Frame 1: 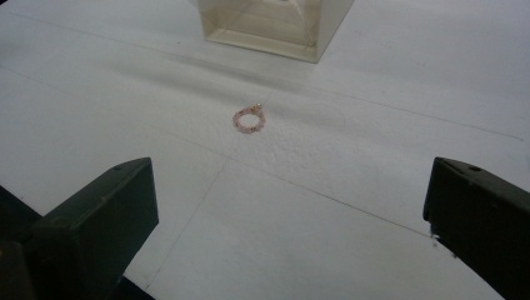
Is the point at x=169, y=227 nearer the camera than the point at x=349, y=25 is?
yes
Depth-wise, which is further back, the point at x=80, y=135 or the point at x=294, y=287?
It's the point at x=80, y=135.
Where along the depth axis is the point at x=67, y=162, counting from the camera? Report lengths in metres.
0.250 metres from the camera.
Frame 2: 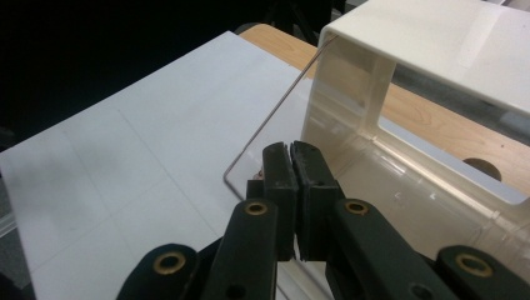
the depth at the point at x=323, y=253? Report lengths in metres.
0.078 metres, roughly.
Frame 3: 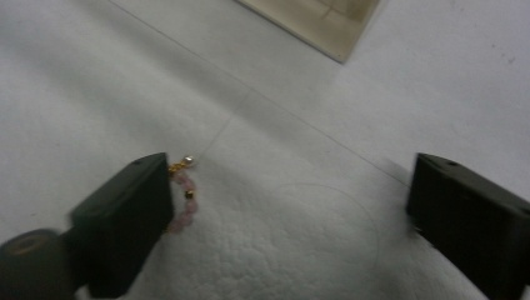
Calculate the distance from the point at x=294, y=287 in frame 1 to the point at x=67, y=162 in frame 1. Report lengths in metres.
About 0.230 metres.
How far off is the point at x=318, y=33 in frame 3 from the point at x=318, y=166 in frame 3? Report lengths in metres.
My estimate is 0.057 metres.
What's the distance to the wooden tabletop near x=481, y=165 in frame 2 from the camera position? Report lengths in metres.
That's 0.370 metres.
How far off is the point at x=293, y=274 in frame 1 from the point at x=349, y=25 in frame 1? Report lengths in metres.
Best guess: 0.248 metres.
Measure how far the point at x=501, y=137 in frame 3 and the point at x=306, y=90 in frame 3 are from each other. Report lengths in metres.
0.079 metres
